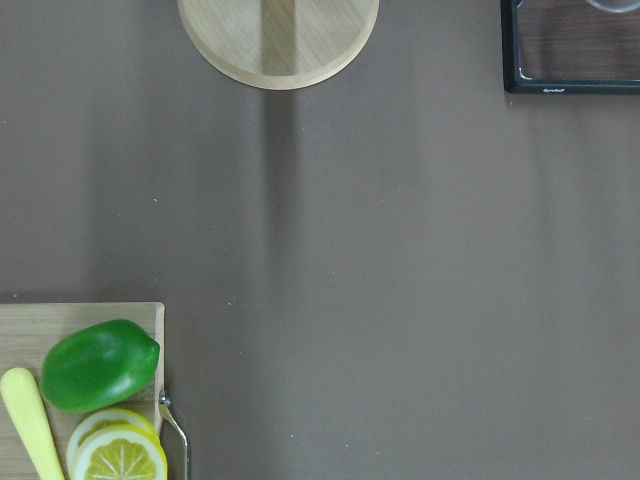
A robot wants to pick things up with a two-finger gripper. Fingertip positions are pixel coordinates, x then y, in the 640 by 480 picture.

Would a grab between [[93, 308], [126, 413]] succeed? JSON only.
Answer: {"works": true}

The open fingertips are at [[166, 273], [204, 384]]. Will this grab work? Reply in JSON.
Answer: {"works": false, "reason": "misses"}

